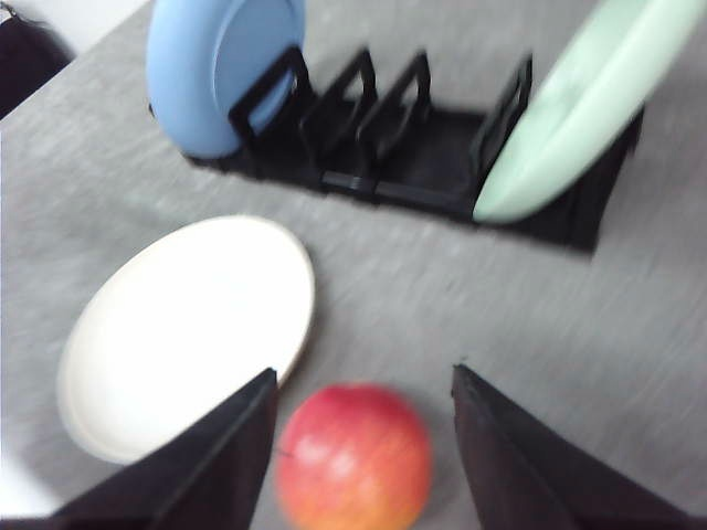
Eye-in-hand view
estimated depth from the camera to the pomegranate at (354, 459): 228 mm
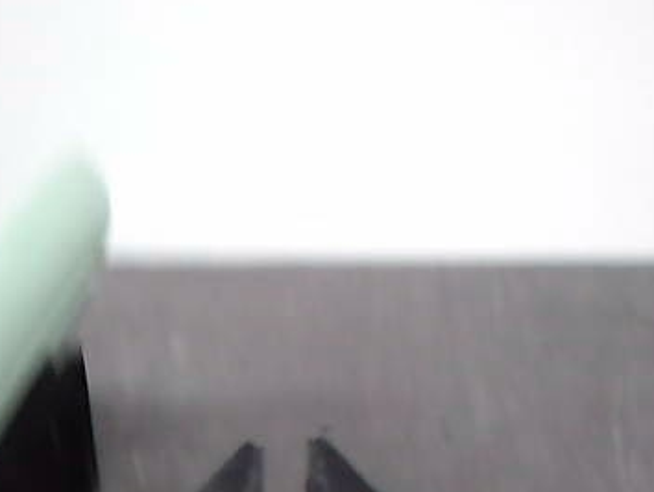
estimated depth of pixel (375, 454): 451 mm
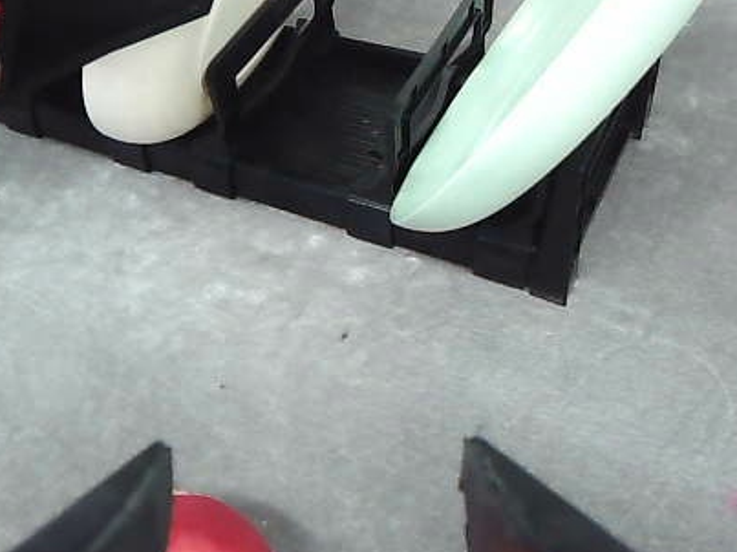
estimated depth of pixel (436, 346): 346 mm
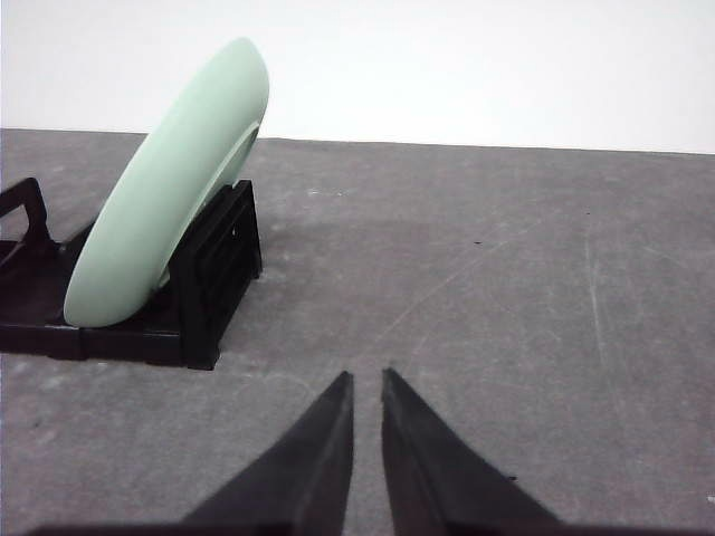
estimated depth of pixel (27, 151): 655 mm
